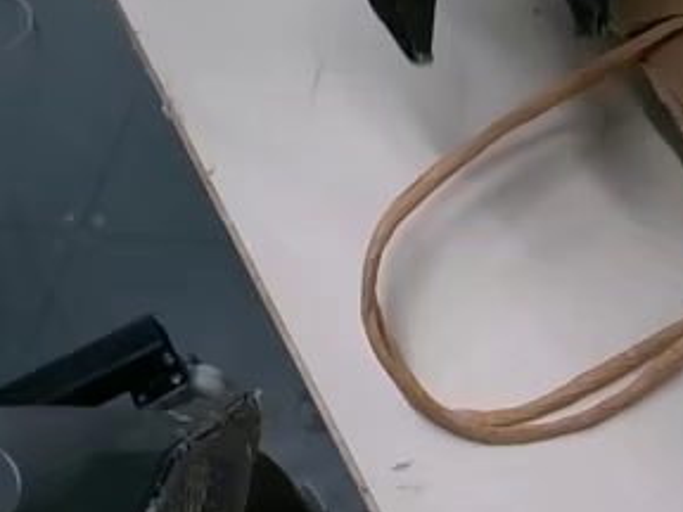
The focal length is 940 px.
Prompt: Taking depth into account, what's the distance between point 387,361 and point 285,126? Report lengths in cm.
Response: Best guess: 8.8 cm.

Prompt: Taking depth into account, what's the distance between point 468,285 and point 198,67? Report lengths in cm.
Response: Best guess: 12.4 cm.

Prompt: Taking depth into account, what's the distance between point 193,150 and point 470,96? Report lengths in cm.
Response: Best guess: 8.3 cm.

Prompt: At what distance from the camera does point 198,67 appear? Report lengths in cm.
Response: Somewhere near 30.6 cm.

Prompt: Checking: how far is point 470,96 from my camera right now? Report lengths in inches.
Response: 10.6 in.

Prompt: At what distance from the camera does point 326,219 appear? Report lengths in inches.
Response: It's roughly 10.1 in from the lens.

